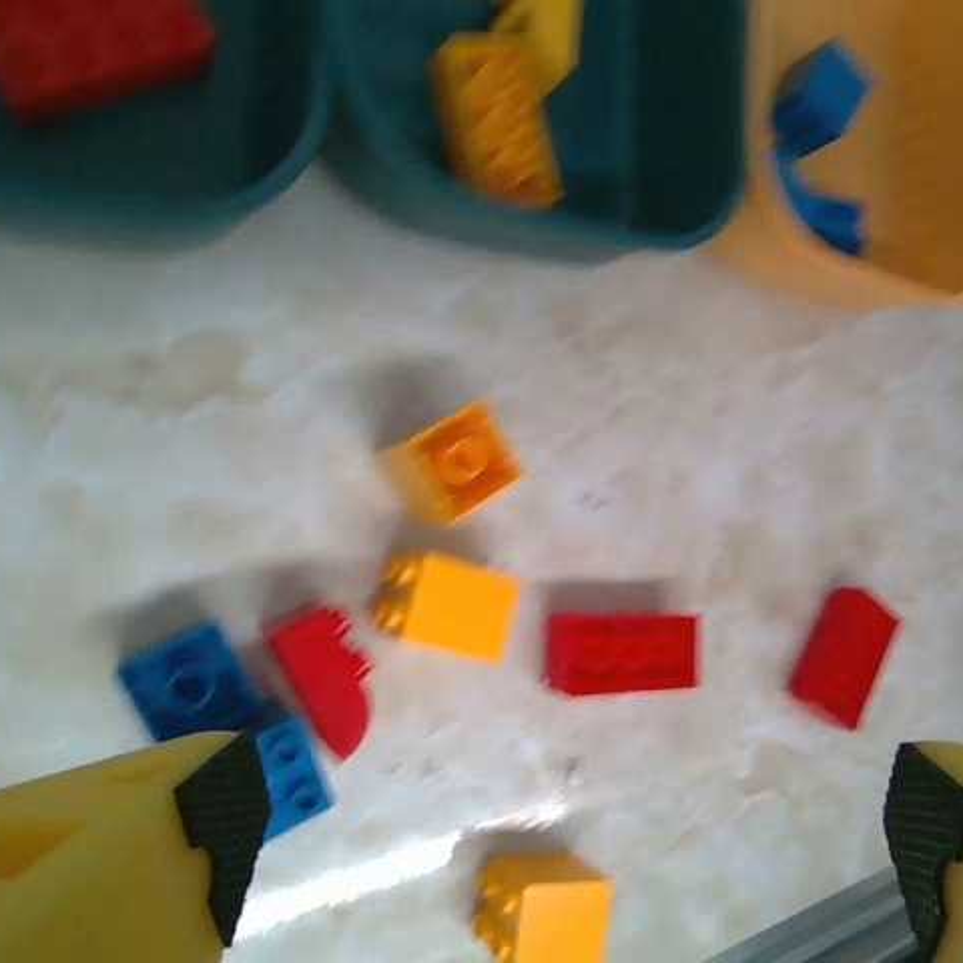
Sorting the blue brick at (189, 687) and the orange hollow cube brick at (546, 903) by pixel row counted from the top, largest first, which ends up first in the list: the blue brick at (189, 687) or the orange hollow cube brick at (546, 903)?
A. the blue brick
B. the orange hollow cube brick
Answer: B
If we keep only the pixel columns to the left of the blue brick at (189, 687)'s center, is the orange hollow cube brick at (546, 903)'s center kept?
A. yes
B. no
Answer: B
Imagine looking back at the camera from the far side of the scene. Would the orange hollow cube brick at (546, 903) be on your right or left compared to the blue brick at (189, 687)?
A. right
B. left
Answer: B
